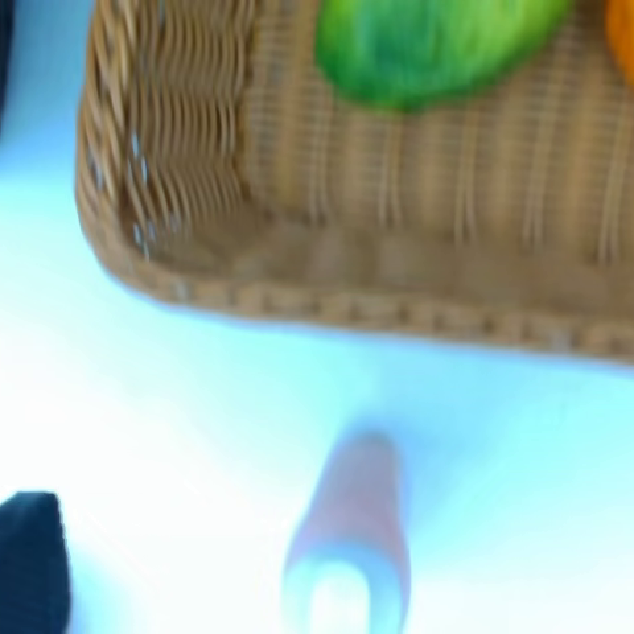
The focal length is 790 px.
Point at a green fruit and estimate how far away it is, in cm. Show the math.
Position in the image: (390, 53)
Endpoints: (316, 55), (530, 55)
Size in pixels = 530 - 316 = 214 px
Physical size ~ 6.1 cm
Depth = focal length * physical size / size in pixels = 790 * 6.1 / 214 = 22.5 cm
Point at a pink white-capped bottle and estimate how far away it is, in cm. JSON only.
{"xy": [346, 571], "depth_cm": 17.9}
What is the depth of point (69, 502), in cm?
29.6
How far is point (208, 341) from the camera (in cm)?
29.4
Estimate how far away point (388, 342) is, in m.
0.289
